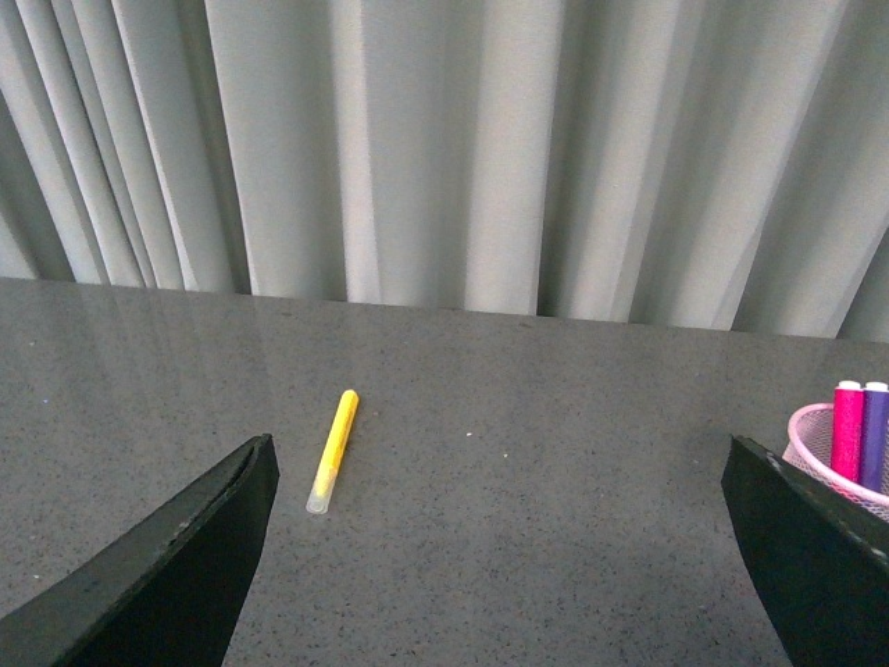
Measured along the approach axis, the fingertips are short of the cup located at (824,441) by 0.227 m.
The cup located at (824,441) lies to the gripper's right.
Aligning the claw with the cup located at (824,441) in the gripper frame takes 0.263 m to the right and 0.188 m down.
